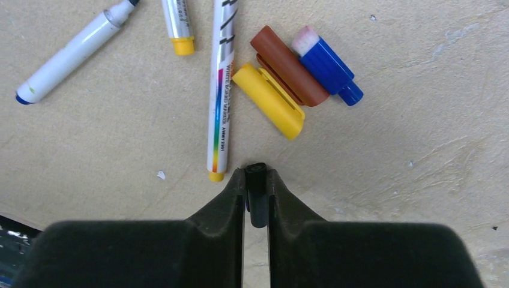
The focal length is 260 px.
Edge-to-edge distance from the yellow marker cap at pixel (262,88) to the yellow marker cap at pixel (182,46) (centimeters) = 2.1
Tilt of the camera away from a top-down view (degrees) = 27
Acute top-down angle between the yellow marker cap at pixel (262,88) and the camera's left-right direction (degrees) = 45
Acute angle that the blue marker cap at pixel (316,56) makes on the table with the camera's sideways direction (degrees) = 43
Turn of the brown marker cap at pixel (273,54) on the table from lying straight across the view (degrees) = 45
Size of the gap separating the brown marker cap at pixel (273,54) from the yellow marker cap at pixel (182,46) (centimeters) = 2.6
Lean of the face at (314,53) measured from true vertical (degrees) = 89
